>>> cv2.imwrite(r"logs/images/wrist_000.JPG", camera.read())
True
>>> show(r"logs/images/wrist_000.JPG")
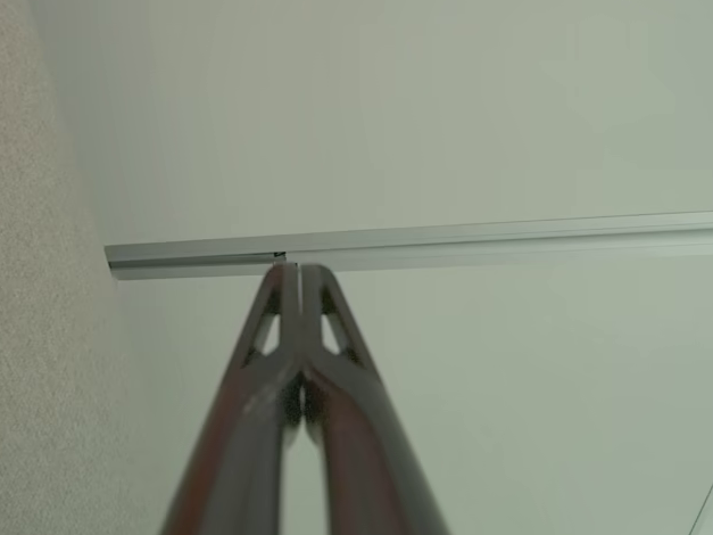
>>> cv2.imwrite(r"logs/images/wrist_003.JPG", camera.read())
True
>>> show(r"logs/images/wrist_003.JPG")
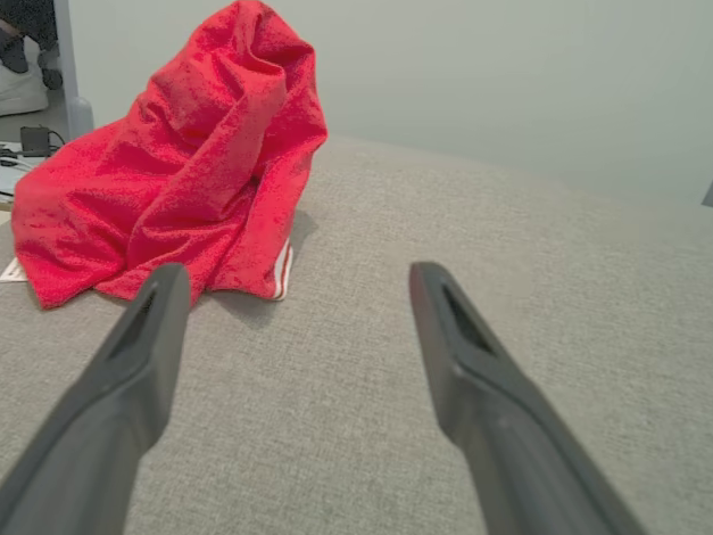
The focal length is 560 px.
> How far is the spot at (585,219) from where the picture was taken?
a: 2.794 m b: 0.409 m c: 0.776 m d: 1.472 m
b
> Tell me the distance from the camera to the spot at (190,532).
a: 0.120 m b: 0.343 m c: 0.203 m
c
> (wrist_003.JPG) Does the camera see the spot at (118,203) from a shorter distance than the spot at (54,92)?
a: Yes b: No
a
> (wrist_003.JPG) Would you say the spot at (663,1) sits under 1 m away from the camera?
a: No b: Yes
b
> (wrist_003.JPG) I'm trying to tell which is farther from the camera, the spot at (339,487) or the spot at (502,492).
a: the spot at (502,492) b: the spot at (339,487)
b
